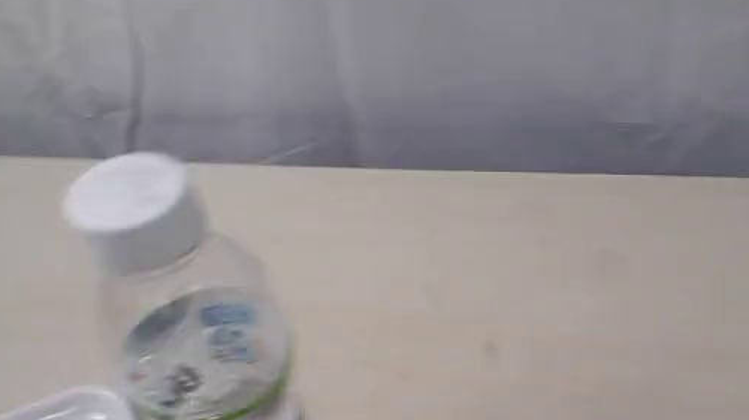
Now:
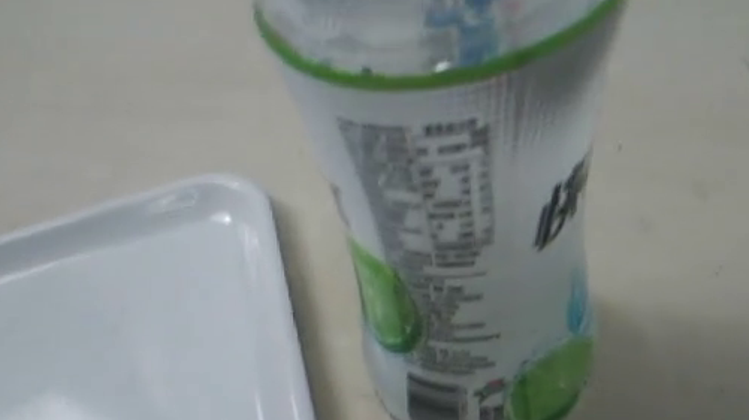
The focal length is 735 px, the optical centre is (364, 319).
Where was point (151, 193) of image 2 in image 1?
[42, 403]
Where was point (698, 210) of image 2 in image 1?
[401, 383]
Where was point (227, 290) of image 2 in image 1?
out of view
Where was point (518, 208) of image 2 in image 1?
out of view
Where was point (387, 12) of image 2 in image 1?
[188, 402]
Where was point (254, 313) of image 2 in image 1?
out of view
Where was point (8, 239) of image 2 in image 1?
out of view
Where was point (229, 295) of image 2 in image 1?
out of view
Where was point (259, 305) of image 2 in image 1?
out of view
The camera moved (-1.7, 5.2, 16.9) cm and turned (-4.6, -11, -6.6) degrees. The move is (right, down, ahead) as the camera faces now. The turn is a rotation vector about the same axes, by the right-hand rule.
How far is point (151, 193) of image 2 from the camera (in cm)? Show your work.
Match in image 1: (42, 403)
Lens distortion: small
Corrected for the turn = (42, 403) rotated by (4.6, 11, 6.6) degrees = (196, 313)
Disparity in y = 313 - 193 = 120 px
Pixels from centre = 313 - 319 = -6 px
Depth = (focal length * move down - pixels from centre * move ahead) / disparity = (735 * 5.2 - (-6) * 16.9) / 120 = (3822 - (-101.4)) / 120 = 3923.4 / 120 = 32.7 cm
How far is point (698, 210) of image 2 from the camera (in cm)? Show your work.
Match in image 1: (401, 383)
Lens distortion: small
Corrected for the turn = (401, 383) rotated by (4.6, 11, 6.6) degrees = (540, 337)
Disparity in x = 540 - 698 = -158 px
Pixels from centre = 540 - 364 = 176 px
Depth = (focal length * move right - pixels from centre * move ahead) / disparity = (735 * (-1.7) - 176 * 16.9) / (-158) = (-1249.5 - 2974.4) / (-158) = -4223.9 / (-158) = 26.7 cm
